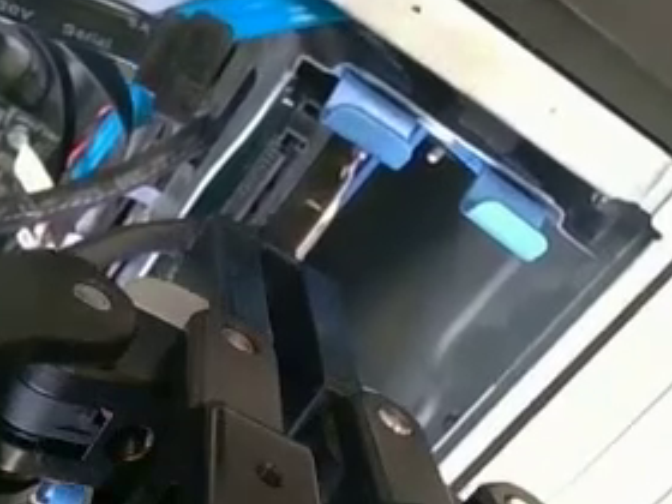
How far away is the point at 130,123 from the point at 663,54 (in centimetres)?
11.6

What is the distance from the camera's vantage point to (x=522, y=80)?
0.508ft

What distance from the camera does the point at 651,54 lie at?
15.4cm

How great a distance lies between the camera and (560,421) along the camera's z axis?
1.291ft

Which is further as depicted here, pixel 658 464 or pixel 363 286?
pixel 658 464

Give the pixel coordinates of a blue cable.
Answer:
(241, 18)

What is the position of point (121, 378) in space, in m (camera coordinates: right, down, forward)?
(-0.025, 0.015, 0.110)

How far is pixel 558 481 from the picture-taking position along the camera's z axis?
406 mm

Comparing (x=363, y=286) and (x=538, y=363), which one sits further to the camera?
(x=363, y=286)

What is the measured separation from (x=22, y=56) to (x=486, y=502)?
0.234 m

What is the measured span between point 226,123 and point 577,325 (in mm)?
76

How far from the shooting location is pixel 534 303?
0.649ft

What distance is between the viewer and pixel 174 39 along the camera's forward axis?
124 millimetres

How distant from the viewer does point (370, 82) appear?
0.552 feet

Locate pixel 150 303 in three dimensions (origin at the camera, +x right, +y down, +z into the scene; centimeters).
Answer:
(-2.5, 0.7, 12.8)

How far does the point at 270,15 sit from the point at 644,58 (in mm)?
58

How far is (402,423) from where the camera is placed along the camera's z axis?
131 millimetres
